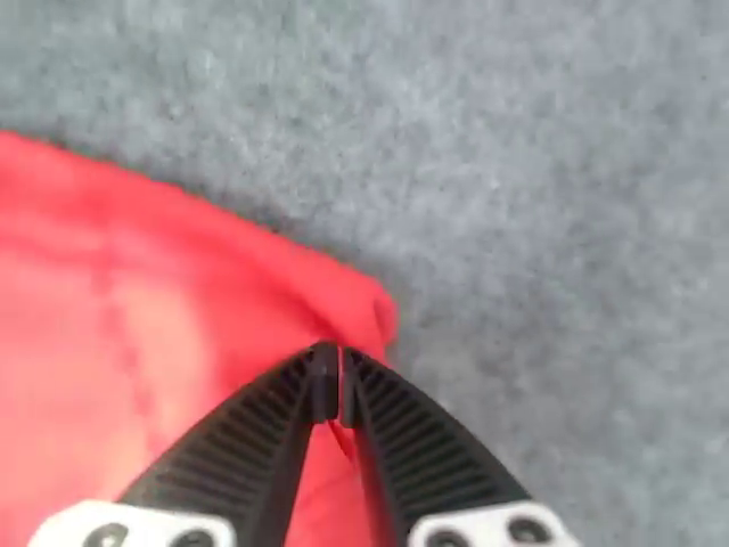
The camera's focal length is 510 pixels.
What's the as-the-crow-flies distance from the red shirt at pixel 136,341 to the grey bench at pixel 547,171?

About 5.8 inches

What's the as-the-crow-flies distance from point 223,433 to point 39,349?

About 3.4 inches

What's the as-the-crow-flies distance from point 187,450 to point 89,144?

About 4.4 inches

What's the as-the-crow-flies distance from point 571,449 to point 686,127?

About 5.2 inches

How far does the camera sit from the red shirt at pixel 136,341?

About 6.0 inches

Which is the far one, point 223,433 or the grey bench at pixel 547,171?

The grey bench at pixel 547,171

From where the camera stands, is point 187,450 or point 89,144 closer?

Point 187,450

